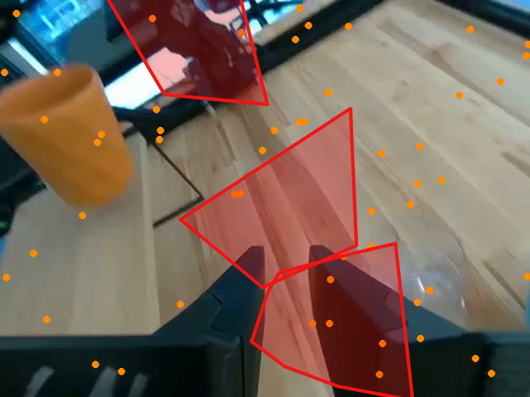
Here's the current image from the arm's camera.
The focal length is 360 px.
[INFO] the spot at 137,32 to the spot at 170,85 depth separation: 18 centimeters
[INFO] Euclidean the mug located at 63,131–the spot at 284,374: 29 centimeters
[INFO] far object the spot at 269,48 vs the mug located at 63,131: the spot at 269,48
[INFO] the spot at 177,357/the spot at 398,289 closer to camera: the spot at 177,357
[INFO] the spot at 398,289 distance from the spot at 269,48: 54 centimeters
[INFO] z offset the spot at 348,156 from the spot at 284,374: 13 centimeters
